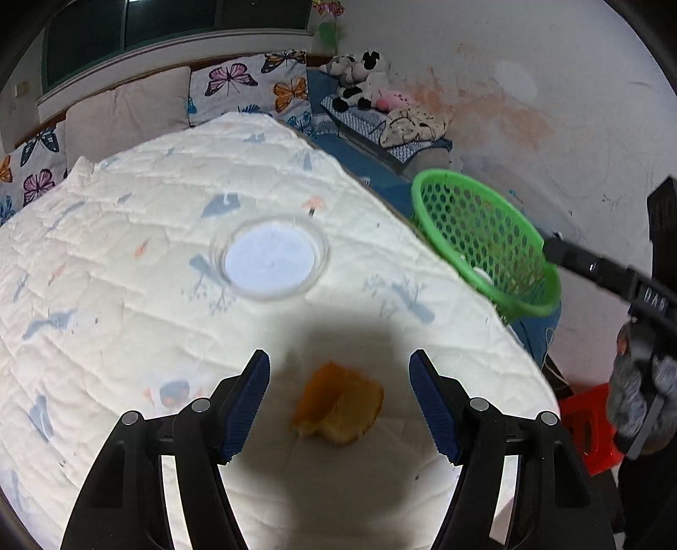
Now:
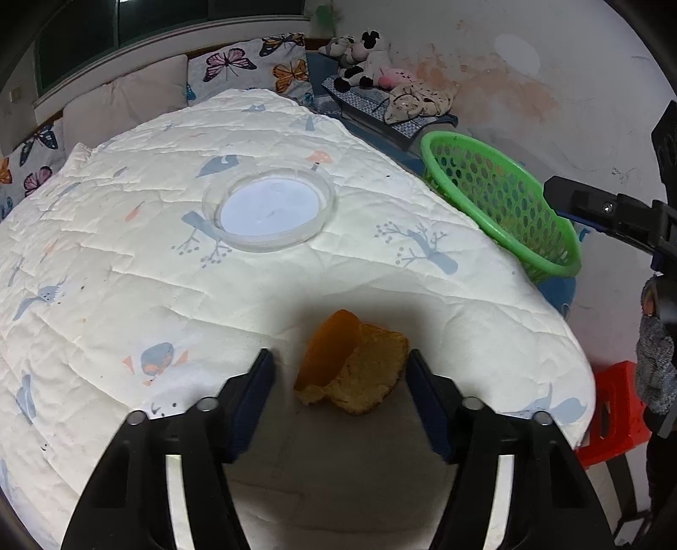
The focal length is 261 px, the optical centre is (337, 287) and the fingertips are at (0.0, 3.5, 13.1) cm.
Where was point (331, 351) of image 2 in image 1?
[322, 397]
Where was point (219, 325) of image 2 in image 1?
[228, 367]
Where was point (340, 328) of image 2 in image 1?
[329, 377]
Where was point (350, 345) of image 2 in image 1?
[337, 392]
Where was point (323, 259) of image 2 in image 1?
[316, 311]
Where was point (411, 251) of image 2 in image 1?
[393, 304]
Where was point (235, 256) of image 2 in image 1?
[240, 305]
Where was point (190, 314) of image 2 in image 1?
[203, 356]
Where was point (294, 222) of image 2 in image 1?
[292, 276]
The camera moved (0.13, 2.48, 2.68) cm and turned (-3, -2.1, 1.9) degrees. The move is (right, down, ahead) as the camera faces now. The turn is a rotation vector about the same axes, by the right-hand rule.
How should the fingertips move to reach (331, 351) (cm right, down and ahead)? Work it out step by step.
Match in image 1: (322, 397)
Lens distortion: too large to triangulate
Depth ≈ 10.9 cm
Right of the camera = (x - centre x) · depth / focal length = (331 - 337) · 10.9 / 261 = -0.3 cm
Down from the camera = (y - centre y) · depth / focal length = (351 - 287) · 10.9 / 261 = 2.7 cm
Offset = (right, down, depth) - fingertips = (-0.3, 2.7, 10.9) - (0.0, 3.5, 13.1) = (-0.3, -0.8, -2.2) cm
Between the fingers? maybe
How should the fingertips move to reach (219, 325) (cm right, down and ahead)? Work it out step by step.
Match in image 1: (228, 367)
Lens distortion: too large to triangulate
Depth ≈ 12.8 cm
Right of the camera ≈ -6.3 cm
Down from the camera ≈ 2.0 cm
Offset = (right, down, depth) - fingertips = (-6.3, 2.0, 12.8) - (0.0, 3.5, 13.1) = (-6.3, -1.5, -0.3) cm
Between the fingers? no
